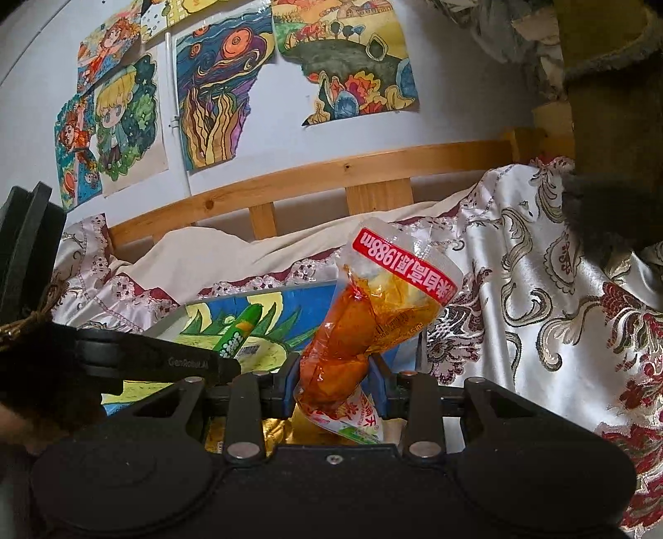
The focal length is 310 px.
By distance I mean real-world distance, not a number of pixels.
Question: Between point column 124, row 286 and point column 328, row 250, how far is it?
Answer: 373 mm

Question: Give the depth of point column 232, row 250 relative to the camera.
Answer: 535 mm

Question: What depth does the camera see point column 256, row 193 at?
Answer: 558 mm

Question: Is point column 295, row 222 in front of point column 213, row 314, as seen from the camera?
Answer: no

Question: What's the depth of point column 189, row 158 in this frame?
Answer: 610 mm

Question: Tell me how far into the scene point column 328, row 250 sits, measured from the camera.
Answer: 455 mm

